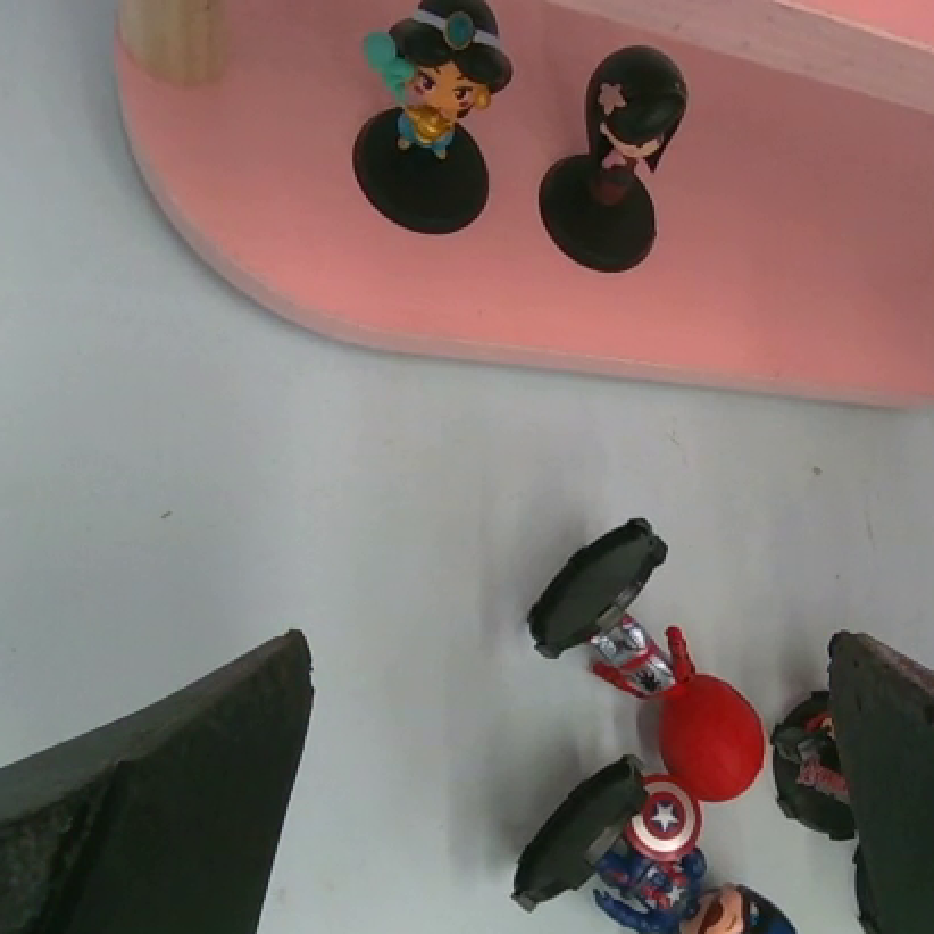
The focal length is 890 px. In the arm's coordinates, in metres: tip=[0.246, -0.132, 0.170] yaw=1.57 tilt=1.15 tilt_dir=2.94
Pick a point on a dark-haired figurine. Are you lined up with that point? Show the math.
Dark-haired figurine: at (596, 205)
Going straight down, the gripper lands at: (381, 706)
Offset right in the picture ≈ 0.064 m
Offset up in the picture ≈ 0.179 m
Picture right, in the arm's axes = (cos(yaw), sin(yaw)) = (cos(1.57), sin(1.57)) = (0.001, 1.000)
Picture up, in the arm's axes = (-sin(yaw), cos(yaw)) = (-1.000, 0.001)
Move = offset right × picture right + offset up × picture up = 0.064 × (0.001, 1.000) + 0.179 × (-1.000, 0.001) = (-0.179, 0.064) m
Target = tip + move = (0.246, -0.132) + (-0.179, 0.064) = (0.067, -0.068) m
Length of the move = √((-0.179)² + 0.064²) = 0.190 m
Lined up (within 0.02 m)? 0.190 ≥ 0.02, so no
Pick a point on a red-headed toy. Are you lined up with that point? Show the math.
Red-headed toy: at (712, 739)
Going straight down, the gripper lands at: (381, 706)
Offset right in the picture ≈ 0.107 m
Offset up in the picture ≈ -0.012 m
Picture right, in the arm's axes = (cos(yaw), sin(yaw)) = (cos(1.57), sin(1.57)) = (0.001, 1.000)
Picture up, in the arm's axes = (-sin(yaw), cos(yaw)) = (-1.000, 0.001)
Move = offset right × picture right + offset up × picture up = 0.107 × (0.001, 1.000) + (-0.012) × (-1.000, 0.001) = (0.012, 0.107) m
Target = tip + move = (0.246, -0.132) + (0.012, 0.107) = (0.258, -0.025) m
Length of the move = √(0.012² + 0.107²) = 0.108 m
Lined up (within 0.02 m)? 0.108 ≥ 0.02, so no
